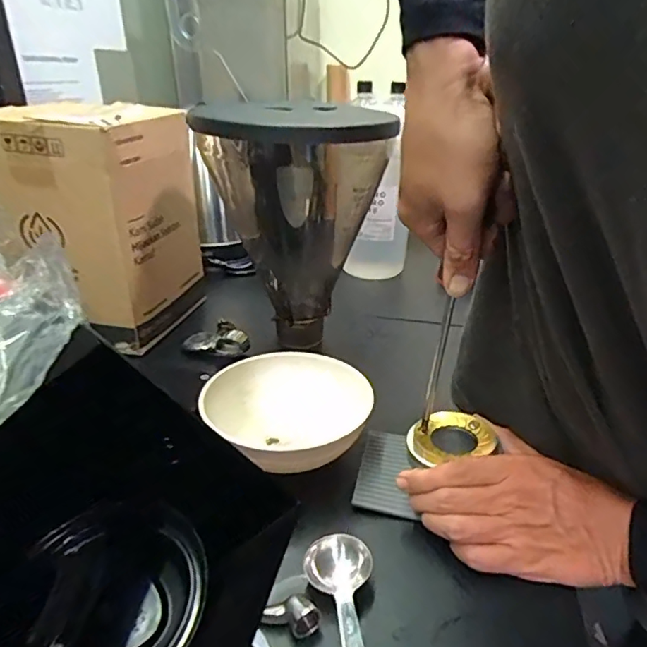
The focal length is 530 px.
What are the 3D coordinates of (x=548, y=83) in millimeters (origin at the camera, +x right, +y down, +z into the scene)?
(83, -88, 194)

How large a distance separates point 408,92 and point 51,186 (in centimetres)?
40.0

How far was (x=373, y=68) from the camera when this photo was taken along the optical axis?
1.062 meters

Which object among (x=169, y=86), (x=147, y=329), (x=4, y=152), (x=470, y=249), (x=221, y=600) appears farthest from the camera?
(x=169, y=86)

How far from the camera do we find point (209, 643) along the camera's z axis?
18.2cm

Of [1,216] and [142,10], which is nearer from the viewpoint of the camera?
[1,216]

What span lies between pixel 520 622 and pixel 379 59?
102.0 centimetres

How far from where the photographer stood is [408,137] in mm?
310

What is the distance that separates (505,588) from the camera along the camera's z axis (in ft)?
1.106

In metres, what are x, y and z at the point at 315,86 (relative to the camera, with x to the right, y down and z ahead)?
(-0.012, -0.493, 1.139)

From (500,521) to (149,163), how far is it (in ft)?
1.618

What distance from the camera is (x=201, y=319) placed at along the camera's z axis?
2.363ft

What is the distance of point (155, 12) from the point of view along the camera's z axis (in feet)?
3.469

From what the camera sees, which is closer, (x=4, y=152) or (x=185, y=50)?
(x=4, y=152)

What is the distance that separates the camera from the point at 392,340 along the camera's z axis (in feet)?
2.168

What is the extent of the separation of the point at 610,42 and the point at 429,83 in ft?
0.447

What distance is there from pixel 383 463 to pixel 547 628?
0.172 meters

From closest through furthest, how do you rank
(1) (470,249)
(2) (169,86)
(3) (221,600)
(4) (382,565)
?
(3) (221,600), (1) (470,249), (4) (382,565), (2) (169,86)

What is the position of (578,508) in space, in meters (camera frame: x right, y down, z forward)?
(0.177, 0.128, 0.348)

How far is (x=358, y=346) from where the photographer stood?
0.660m

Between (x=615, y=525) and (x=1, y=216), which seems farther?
(x=1, y=216)

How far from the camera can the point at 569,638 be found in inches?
12.13

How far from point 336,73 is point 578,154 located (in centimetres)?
99.7
